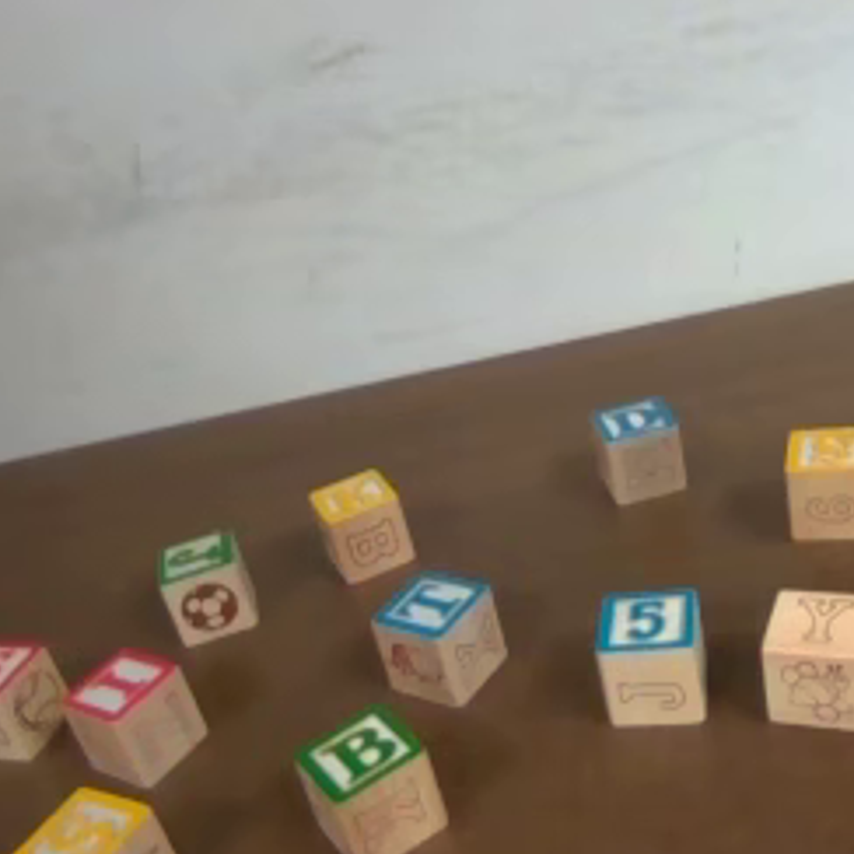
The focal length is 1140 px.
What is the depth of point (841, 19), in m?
0.551
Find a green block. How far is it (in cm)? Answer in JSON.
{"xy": [372, 743], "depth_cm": 32.5}
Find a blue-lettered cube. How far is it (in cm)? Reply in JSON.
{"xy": [652, 621], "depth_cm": 35.0}
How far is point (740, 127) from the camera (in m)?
0.574
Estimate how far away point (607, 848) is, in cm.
31.5
